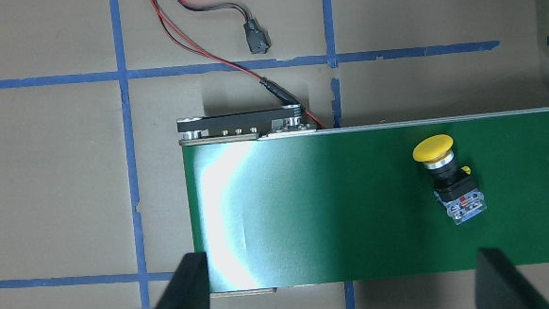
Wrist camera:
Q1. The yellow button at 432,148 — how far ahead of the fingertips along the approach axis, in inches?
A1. 9.9 inches.

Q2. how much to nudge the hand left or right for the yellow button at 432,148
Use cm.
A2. Right by 10.6 centimeters.

